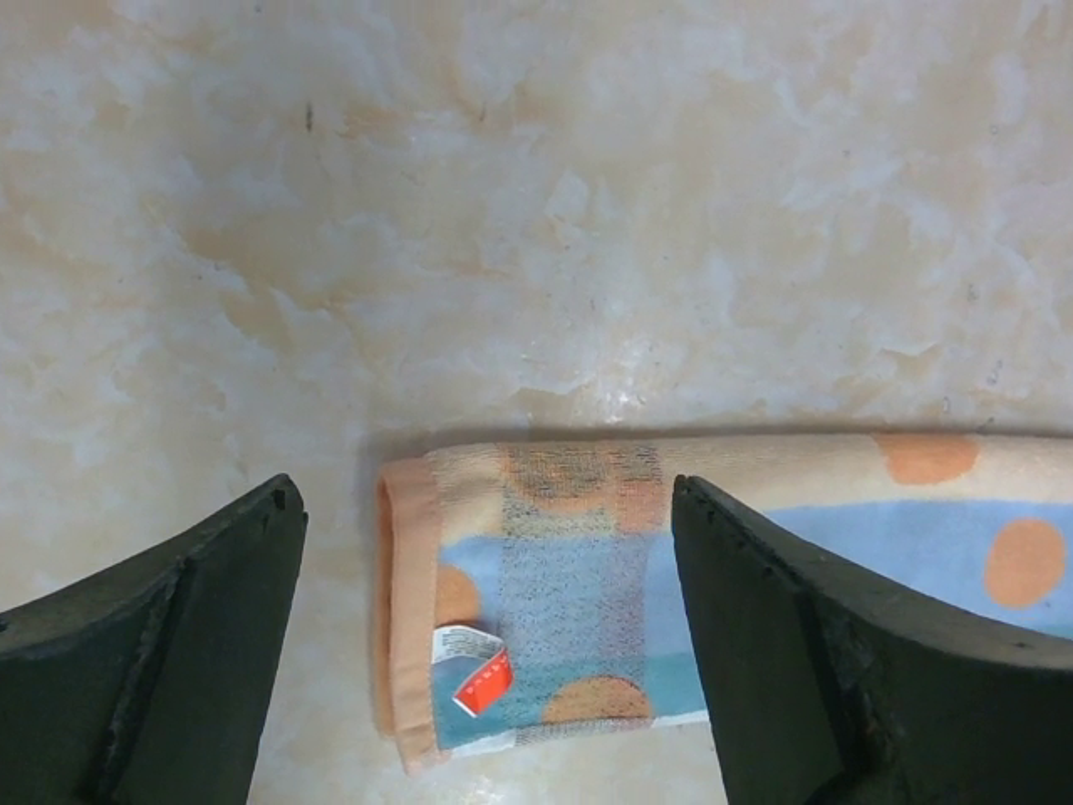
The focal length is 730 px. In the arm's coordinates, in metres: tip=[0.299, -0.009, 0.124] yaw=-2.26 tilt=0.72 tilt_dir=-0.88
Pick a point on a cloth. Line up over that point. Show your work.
Cloth: pixel (1025, 527)
Going straight down, the gripper lands at: (433, 405)
Gap right in the image ≈ 0.258 m
Gap up in the image ≈ -0.061 m
Image right, in the arm's axes = (cos(yaw), sin(yaw)) = (cos(-2.26), sin(-2.26)) = (-0.636, -0.772)
Image up, in the arm's axes = (-sin(yaw), cos(yaw)) = (0.772, -0.636)
Move = gap right * image right + gap up * image up = 0.258 * (-0.636, -0.772) + (-0.061) * (0.772, -0.636) = (-0.211, -0.160) m
Goal = tip + move = (0.299, -0.009) + (-0.211, -0.160) = (0.088, -0.169) m
Length of the move = sqrt((-0.211)^2 + (-0.160)^2) = 0.265 m
Lined up before the move (within 0.02 m)? 0.265 >= 0.02, so no
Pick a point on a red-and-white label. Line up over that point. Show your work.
Red-and-white label: pixel (461, 641)
Going straight down, the gripper lands at: (433, 405)
Gap right in the image ≈ 0.009 m
Gap up in the image ≈ -0.087 m
Image right, in the arm's axes = (cos(yaw), sin(yaw)) = (cos(-2.26), sin(-2.26)) = (-0.636, -0.772)
Image up, in the arm's axes = (-sin(yaw), cos(yaw)) = (0.772, -0.636)
Move = gap right * image right + gap up * image up = 0.009 * (-0.636, -0.772) + (-0.087) * (0.772, -0.636) = (-0.073, 0.048) m
Goal = tip + move = (0.299, -0.009) + (-0.073, 0.048) = (0.226, 0.039) m
Length of the move = sqrt((-0.073)^2 + 0.048^2) = 0.087 m
Lined up before the move (within 0.02 m)? 0.087 >= 0.02, so no
